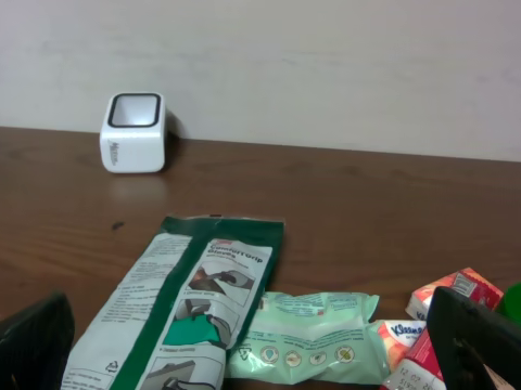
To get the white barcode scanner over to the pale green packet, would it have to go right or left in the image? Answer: right
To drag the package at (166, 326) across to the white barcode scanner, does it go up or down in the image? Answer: up
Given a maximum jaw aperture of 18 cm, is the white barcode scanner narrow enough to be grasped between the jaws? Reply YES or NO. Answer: YES
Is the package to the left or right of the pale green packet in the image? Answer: left
